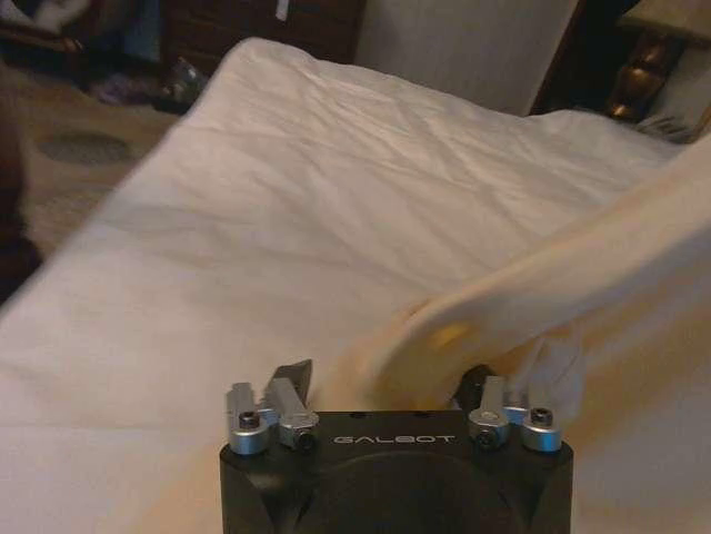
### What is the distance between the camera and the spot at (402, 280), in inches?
I'd estimate 17.2in.

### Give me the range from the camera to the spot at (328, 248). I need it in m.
Close to 0.449m.

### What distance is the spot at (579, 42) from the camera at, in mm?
I'd say 3202mm.

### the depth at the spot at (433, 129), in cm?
Somewhere near 105.8cm.

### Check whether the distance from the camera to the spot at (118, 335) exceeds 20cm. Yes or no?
yes

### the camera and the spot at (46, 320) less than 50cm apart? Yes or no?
yes

